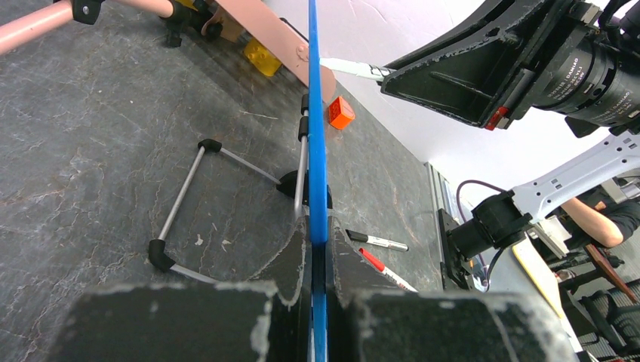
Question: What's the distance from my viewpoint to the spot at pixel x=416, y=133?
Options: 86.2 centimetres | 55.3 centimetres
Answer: 86.2 centimetres

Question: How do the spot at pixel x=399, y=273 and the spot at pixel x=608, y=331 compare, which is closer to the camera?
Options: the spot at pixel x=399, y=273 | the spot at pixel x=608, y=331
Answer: the spot at pixel x=399, y=273

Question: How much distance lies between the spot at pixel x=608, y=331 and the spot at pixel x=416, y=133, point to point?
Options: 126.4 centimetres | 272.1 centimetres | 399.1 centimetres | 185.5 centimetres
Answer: 272.1 centimetres

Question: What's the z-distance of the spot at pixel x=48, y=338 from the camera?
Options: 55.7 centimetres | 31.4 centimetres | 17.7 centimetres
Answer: 17.7 centimetres

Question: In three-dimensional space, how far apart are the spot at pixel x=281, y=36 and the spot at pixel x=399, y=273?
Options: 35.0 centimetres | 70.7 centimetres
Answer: 35.0 centimetres

